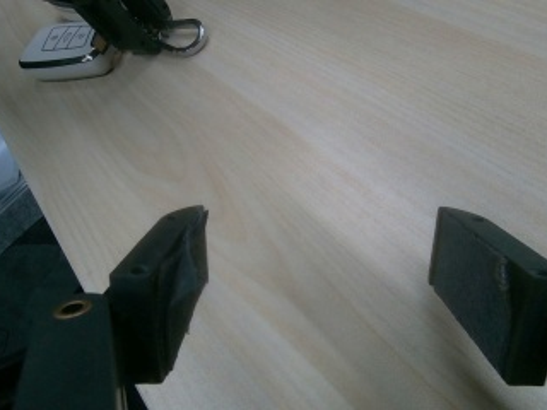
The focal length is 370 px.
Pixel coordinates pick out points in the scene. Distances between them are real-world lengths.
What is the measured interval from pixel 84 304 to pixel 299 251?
8.4 cm

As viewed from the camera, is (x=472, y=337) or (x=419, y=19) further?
(x=419, y=19)

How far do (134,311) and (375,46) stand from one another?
154 millimetres

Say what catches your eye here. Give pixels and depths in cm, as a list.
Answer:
- key fob [58,52]: 22.2 cm

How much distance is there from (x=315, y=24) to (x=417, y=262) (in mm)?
130

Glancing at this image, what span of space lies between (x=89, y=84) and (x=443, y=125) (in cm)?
20.0

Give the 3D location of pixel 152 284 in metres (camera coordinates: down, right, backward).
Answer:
(0.014, -0.022, -0.067)

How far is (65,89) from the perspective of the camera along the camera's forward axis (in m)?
0.232

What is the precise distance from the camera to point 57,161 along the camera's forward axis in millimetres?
205

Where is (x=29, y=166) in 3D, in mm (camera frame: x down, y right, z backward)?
(-21, -136, -210)

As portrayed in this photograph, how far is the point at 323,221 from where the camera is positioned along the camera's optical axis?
141 mm

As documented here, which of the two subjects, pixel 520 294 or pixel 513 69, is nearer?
pixel 520 294

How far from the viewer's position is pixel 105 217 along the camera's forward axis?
0.176 meters

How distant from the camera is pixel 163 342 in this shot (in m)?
0.072

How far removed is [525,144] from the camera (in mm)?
128

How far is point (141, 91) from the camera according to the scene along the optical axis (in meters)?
0.208

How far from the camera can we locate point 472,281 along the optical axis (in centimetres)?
7.9

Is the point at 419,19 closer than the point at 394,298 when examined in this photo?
No
